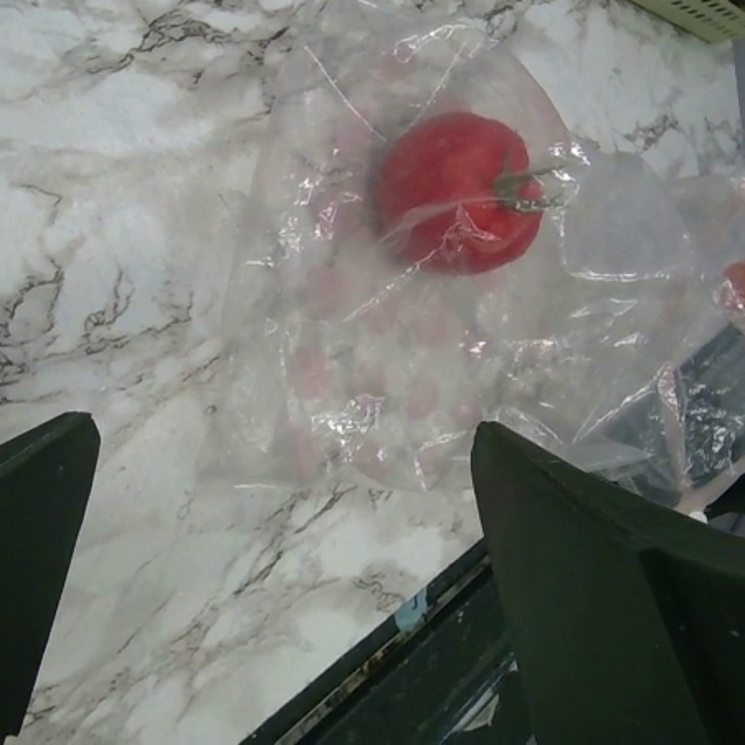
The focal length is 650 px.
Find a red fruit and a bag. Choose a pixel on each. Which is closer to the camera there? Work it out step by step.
Red fruit: at (458, 192), depth ≈ 29.1 cm
Bag: at (433, 364), depth ≈ 37.0 cm
Comparison: 29.1 < 37.0
Closer to the camera: red fruit
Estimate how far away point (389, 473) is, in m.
0.349
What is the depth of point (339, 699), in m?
0.334
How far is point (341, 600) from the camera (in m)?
0.330
